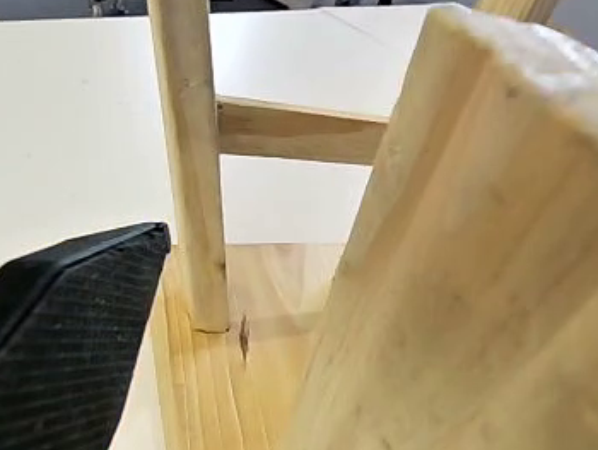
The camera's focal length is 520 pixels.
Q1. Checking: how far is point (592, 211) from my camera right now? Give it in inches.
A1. 1.8 inches

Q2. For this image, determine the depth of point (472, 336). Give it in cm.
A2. 6.2 centimetres

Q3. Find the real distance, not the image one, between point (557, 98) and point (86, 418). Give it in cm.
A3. 7.2 centimetres

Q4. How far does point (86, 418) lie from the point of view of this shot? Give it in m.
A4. 0.076 metres

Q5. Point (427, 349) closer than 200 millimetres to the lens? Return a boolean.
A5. True

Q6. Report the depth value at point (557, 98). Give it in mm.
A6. 50 millimetres

